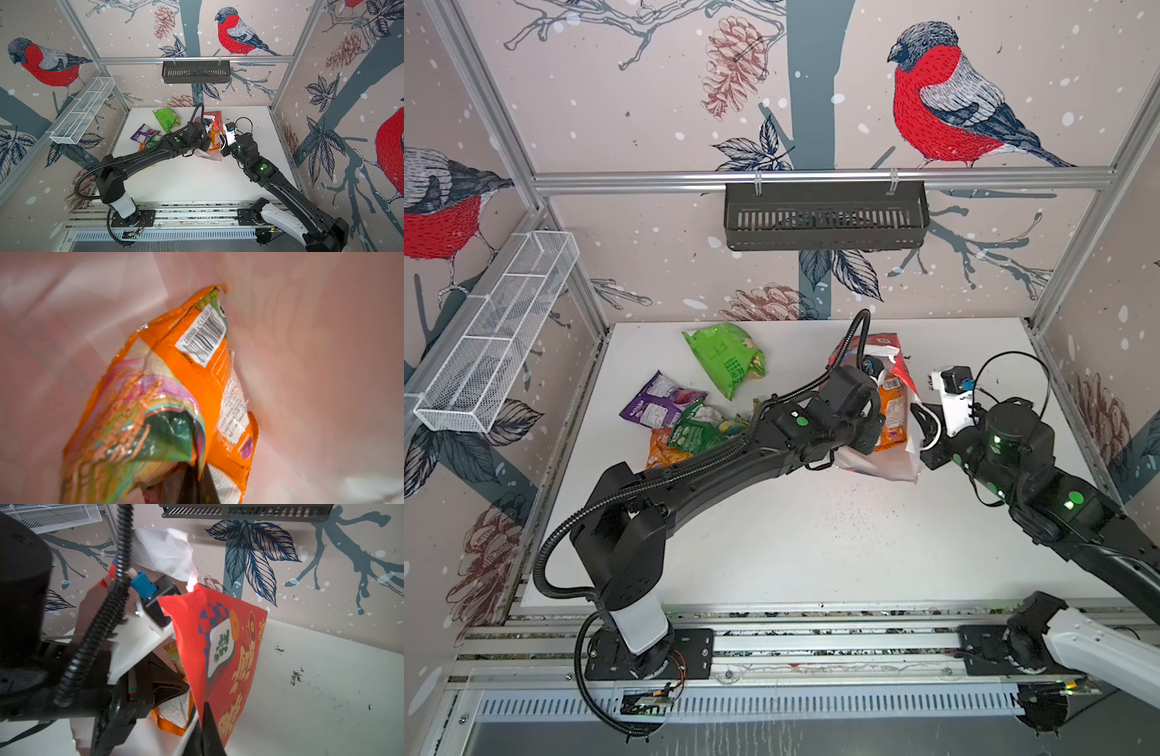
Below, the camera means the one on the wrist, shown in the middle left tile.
I'd like the distance from the camera to the orange snack packet at (191, 356). Give it in m. Round it. -> roughly 0.09 m
I'd like the distance from the camera to the spot at pixel (181, 356). Give it in m. Round it. -> roughly 0.08 m
I'd like the distance from the camera to the spot at pixel (194, 322). Give it in m. Round it. -> roughly 0.09 m
